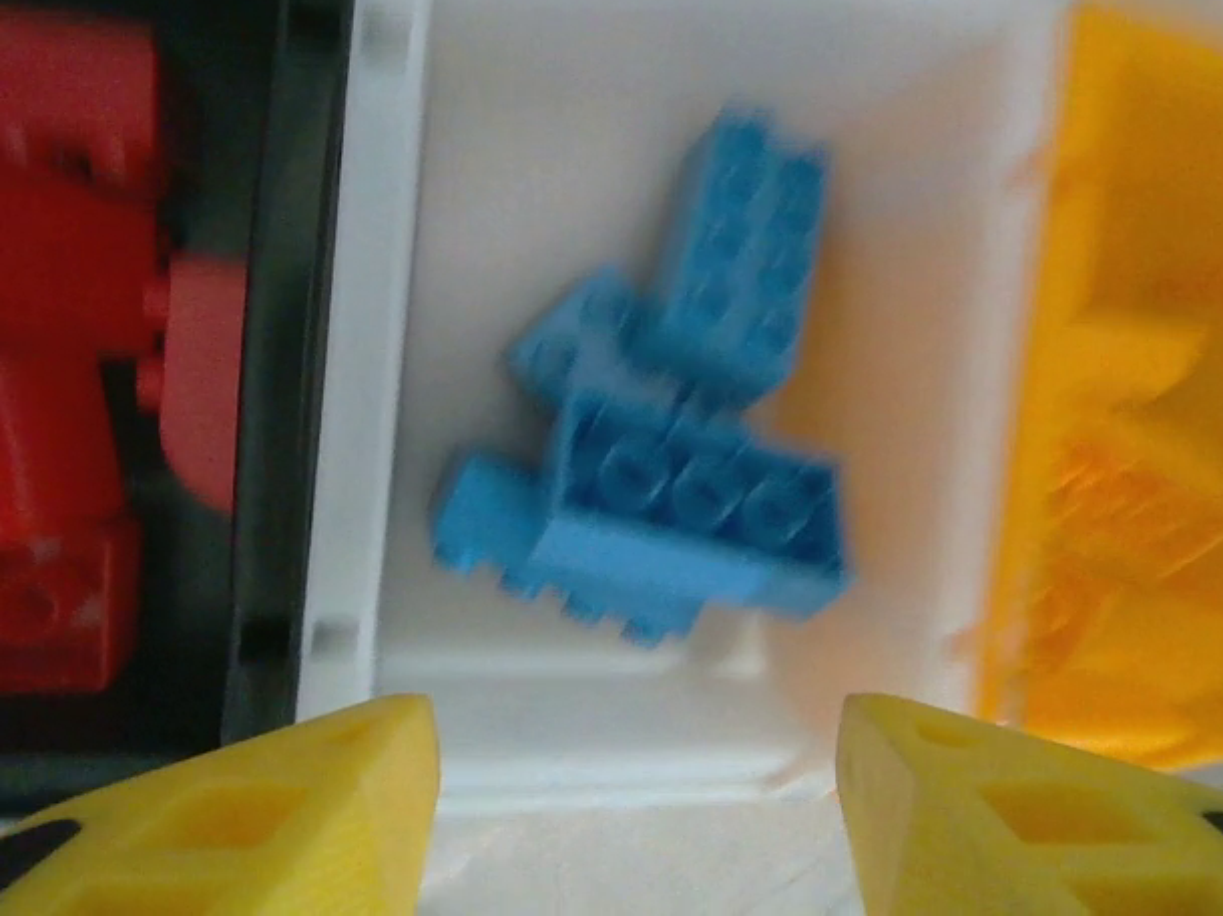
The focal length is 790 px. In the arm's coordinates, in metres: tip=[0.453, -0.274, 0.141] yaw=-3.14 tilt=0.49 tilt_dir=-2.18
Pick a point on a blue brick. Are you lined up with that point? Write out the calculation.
Blue brick: at (719, 322)
Where the gripper would land: (524, 578)
Offset right in the image ≈ 0.040 m
Offset up in the image ≈ 0.055 m
Image right, in the arm's axes = (cos(yaw), sin(yaw)) = (cos(-3.14), sin(-3.14)) = (-1.000, -0.002)
Image up, in the arm's axes = (-sin(yaw), cos(yaw)) = (0.002, -1.000)
Move = offset right · image right + offset up · image up = 0.040 · (-1.000, -0.002) + 0.055 · (0.002, -1.000) = (-0.040, -0.055) m
Goal = tip + move = (0.453, -0.274) + (-0.040, -0.055) = (0.413, -0.329) m
Length of the move = √((-0.040)² + (-0.055)²) = 0.068 m
Lined up (within 0.02 m)? 0.068 ≥ 0.02, so no
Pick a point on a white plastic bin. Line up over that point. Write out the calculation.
White plastic bin: at (577, 63)
Where the gripper would land: (524, 578)
Offset right in the image ≈ 0.016 m
Offset up in the image ≈ 0.115 m
Image right, in the arm's axes = (cos(yaw), sin(yaw)) = (cos(-3.14), sin(-3.14)) = (-1.000, -0.002)
Image up, in the arm's axes = (-sin(yaw), cos(yaw)) = (0.002, -1.000)
Move = offset right · image right + offset up · image up = 0.016 · (-1.000, -0.002) + 0.115 · (0.002, -1.000) = (-0.016, -0.115) m
Goal = tip + move = (0.453, -0.274) + (-0.016, -0.115) = (0.437, -0.389) m
Length of the move = √((-0.016)² + (-0.115)²) = 0.116 m
Lined up to begin with (within 0.02 m)? 0.116 ≥ 0.02, so no
